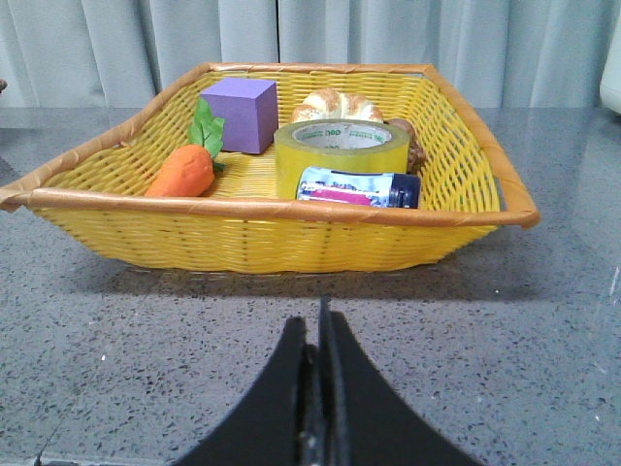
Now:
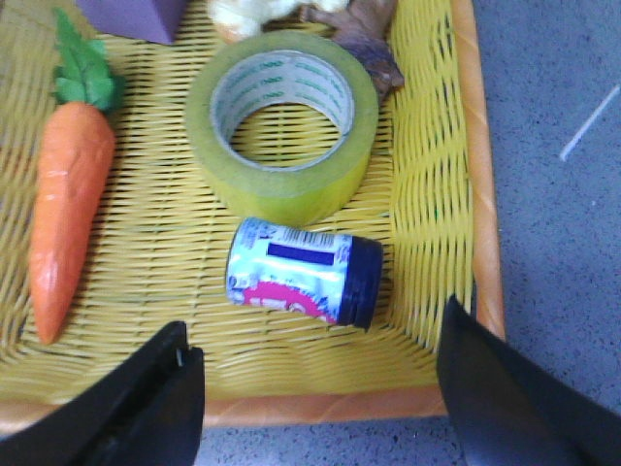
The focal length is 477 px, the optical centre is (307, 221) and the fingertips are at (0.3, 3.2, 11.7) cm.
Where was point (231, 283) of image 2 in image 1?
[302, 187]
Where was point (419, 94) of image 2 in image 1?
[438, 153]
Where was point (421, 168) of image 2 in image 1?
[445, 176]
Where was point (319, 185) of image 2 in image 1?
[369, 153]
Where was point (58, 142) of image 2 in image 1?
[180, 153]
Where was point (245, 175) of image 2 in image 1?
[314, 148]
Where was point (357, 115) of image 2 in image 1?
[394, 137]
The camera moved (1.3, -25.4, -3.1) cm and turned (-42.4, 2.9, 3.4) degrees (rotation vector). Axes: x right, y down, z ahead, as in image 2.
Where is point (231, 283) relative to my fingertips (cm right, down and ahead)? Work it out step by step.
Match in image 1: (302, 187)
Lens distortion: small
Corrected for the turn = (302, 187) rotated by (42.4, -2.9, -3.4) degrees = (252, -280)
Parallax in y = -280 - 283 = -563 px
Pixels from centre = -280 - 221 = -501 px
Depth = (focal length * move down - pixels from centre * move ahead) / parallax = (477 * (-25.4) - (-501) * (-3.1)) / (-563) = (-12115.8 - 1553.1) / (-563) = -13668.9 / (-563) = 24.3 cm
Right of the camera = (x - centre x) * depth / focal length = (231 - 307) * 24.3 / 477 = -3.9 cm
Down from the camera = (y - centre y) * depth / focal length = (283 - 221) * 24.3 / 477 = 3.2 cm
From the fingertips = (right, down, depth) - fingertips = (-3.9, 3.2, 24.3) - (0.3, 3.2, 11.7) = (-4.2, 0.0, 12.6) cm
Would closing now pinch that exact spot? no
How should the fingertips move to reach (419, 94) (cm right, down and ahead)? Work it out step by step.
Match in image 1: (438, 153)
Lens distortion: small
Corrected for the turn = (438, 153) rotated by (42.4, -2.9, -3.4) degrees = (455, -366)
Parallax in y = -366 - 94 = -460 px
Pixels from centre = -366 - 221 = -587 px
Depth = (focal length * move down - pixels from centre * move ahead) / parallax = (477 * (-25.4) - (-587) * (-3.1)) / (-460) = (-12115.8 - 1819.7) / (-460) = -13935.5 / (-460) = 30.3 cm
Right of the camera = (x - centre x) * depth / focal length = (419 - 307) * 30.3 / 477 = 7.1 cm
Down from the camera = (y - centre y) * depth / focal length = (94 - 221) * 30.3 / 477 = -8.1 cm
From the fingertips = (right, down, depth) - fingertips = (7.1, -8.1, 30.3) - (0.3, 3.2, 11.7) = (6.8, -11.3, 18.6) cm
Would closing now pinch that exact spot? no
